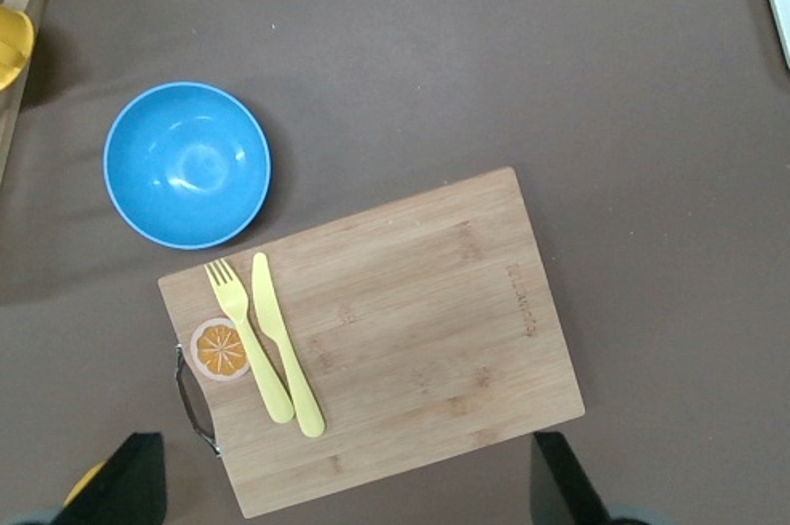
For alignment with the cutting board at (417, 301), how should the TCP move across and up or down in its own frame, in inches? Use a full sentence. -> To center the cutting board at (417, 301) on the tool axis, the gripper moves 1.4 inches right and 2.0 inches down.
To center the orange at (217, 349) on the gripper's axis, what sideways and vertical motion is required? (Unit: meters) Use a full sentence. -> To line the gripper up with the orange at (217, 349) in its own frame, it should move 0.141 meters left and 0.093 meters down.
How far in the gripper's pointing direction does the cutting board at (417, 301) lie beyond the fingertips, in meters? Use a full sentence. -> For the fingertips to be even with the cutting board at (417, 301), the arm must advance 0.381 meters.
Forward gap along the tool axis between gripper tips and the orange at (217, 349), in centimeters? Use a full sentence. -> The approach-axis offset between the TCP and the orange at (217, 349) is 37.6 centimeters.
